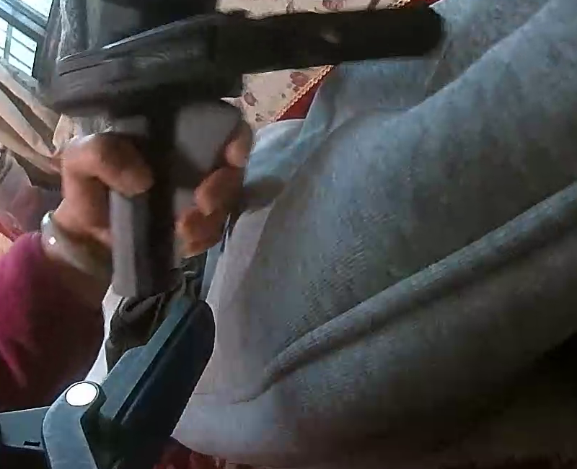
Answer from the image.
<question>Which is further into the scene, pixel <482, 37> or pixel <262, 79>?</question>
<answer>pixel <262, 79></answer>
<question>Need the farther of pixel <238, 31> and pixel <562, 405> from the camera.</question>
<answer>pixel <238, 31></answer>
<question>So is pixel <451, 50> further from the camera than 19 centimetres, would you say?</question>
<answer>no</answer>
<question>What distance is pixel <217, 203> from the camera at (centimetres)? A rough figure will do.</question>
<answer>around 21 centimetres</answer>
<question>What distance is pixel <485, 428> from the camera at (centimetres)? A rough figure will do.</question>
<answer>around 11 centimetres</answer>
